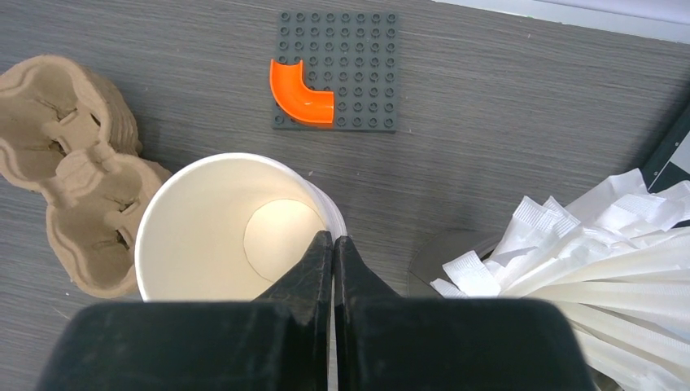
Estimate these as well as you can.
Q: How far does the surface at (119, 229) lie from the point of view of this shot? (Unit: cm) Roughly is fine.
A: 33 centimeters.
Q: How far does the surface at (120, 152) lie from the point of view of this shot? (Unit: cm) Roughly is fine.
A: 30 centimeters.
Q: How far does the surface at (456, 242) lie from the point of view of this shot? (Unit: cm) Roughly is fine.
A: 35 centimeters.
Q: How far does the surface at (418, 211) lie from the point of view of this shot? (Unit: cm) Roughly is fine.
A: 36 centimeters.
Q: How far does the surface at (117, 232) lie from the point of view of this shot? (Unit: cm) Roughly is fine.
A: 33 centimeters.
Q: How far does the surface at (107, 42) lie from the point of view of this shot? (Unit: cm) Roughly is fine.
A: 39 centimeters.
Q: So how far away from us is the surface at (217, 170) in this picture? (Unit: cm) Roughly is fine.
A: 15 centimeters.
